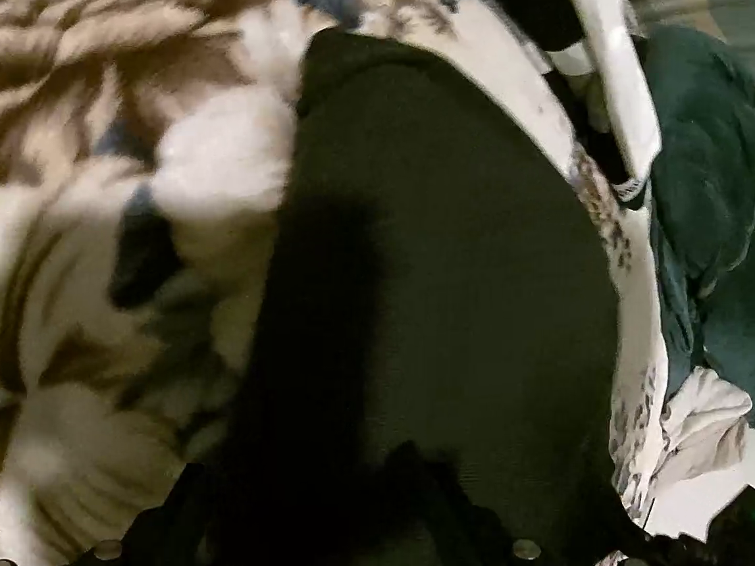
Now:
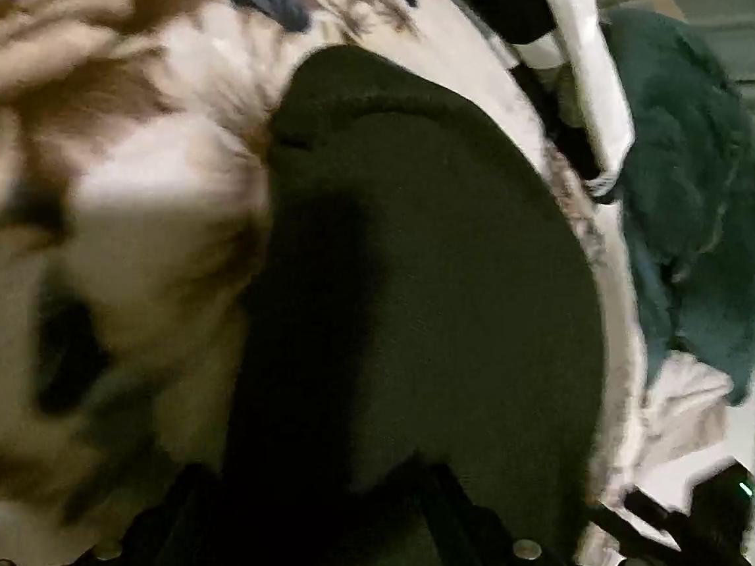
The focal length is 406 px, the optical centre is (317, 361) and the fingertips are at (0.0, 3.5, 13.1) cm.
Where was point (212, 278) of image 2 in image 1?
[269, 215]
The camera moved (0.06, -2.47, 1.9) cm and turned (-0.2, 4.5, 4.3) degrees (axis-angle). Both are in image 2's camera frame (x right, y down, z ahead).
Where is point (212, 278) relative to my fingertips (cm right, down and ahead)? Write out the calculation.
Match in image 1: (269, 215)
Lens distortion: too large to triangulate
Depth ~ 11.1 cm
Right of the camera ~ -3.0 cm
Down from the camera ~ -2.4 cm
Offset = (right, down, depth) - fingertips = (-3.0, -2.4, 11.1) - (0.0, 3.5, 13.1) = (-3.0, -5.9, -2.0) cm
Between the fingers? no
